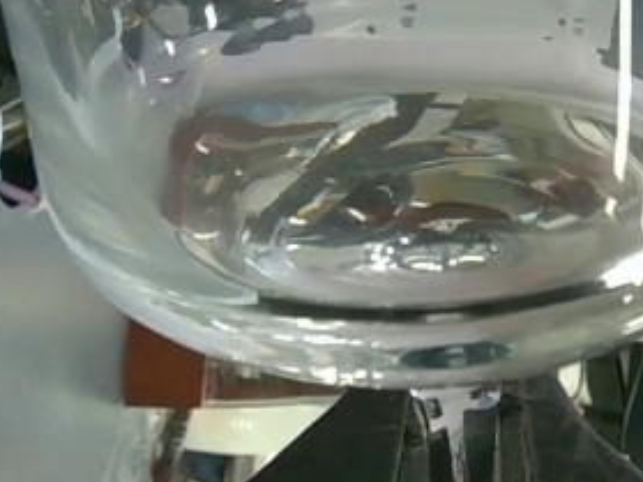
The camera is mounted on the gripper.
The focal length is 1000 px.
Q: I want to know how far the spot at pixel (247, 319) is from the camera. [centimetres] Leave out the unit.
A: 9.6
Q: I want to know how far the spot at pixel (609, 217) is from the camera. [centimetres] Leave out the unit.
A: 9.1
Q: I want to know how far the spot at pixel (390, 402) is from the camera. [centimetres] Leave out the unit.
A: 10.9
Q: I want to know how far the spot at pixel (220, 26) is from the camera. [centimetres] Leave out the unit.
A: 9.5
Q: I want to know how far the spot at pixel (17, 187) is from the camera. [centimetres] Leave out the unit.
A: 59.6
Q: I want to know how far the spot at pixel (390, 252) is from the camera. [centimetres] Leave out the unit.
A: 9.3
